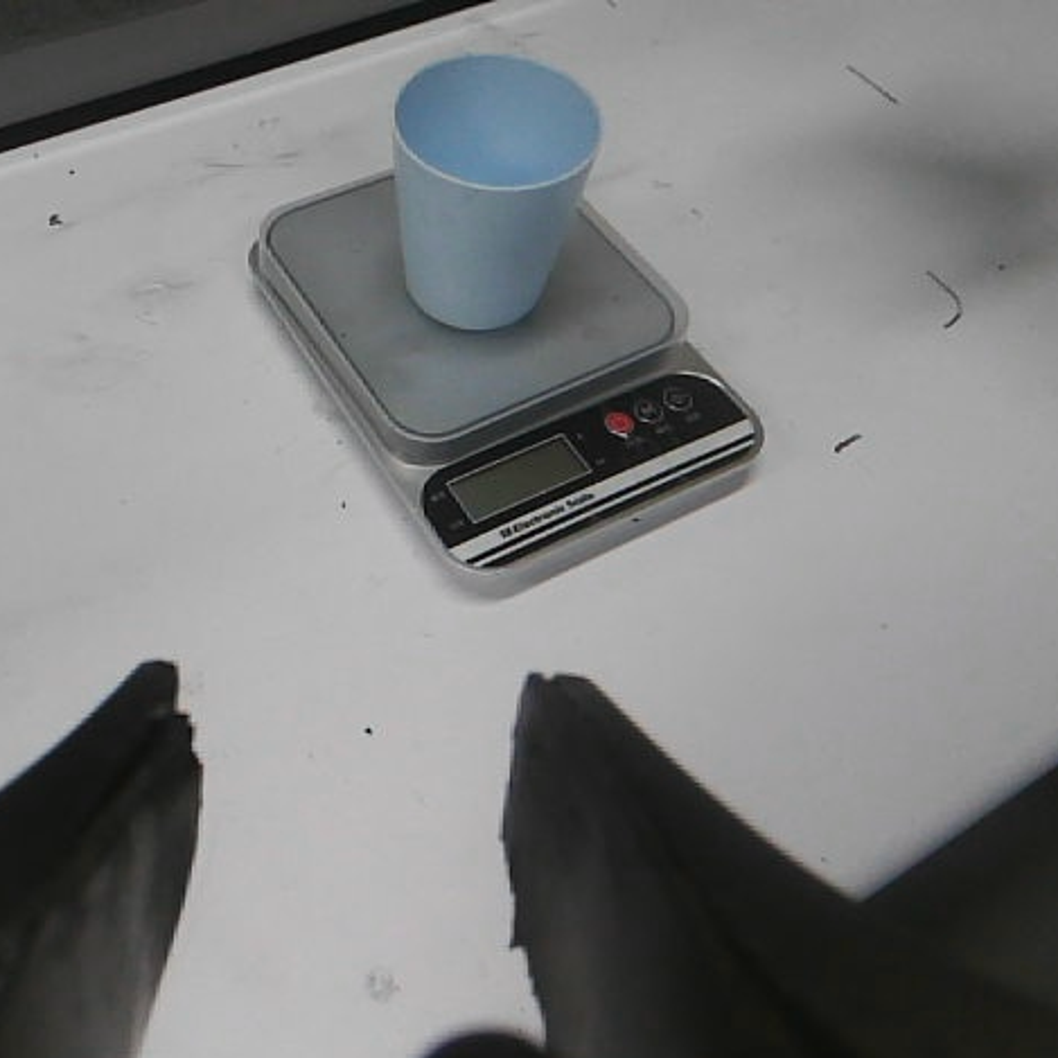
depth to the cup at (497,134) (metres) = 0.433
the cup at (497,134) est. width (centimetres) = 6.7
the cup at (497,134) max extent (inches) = 3.9
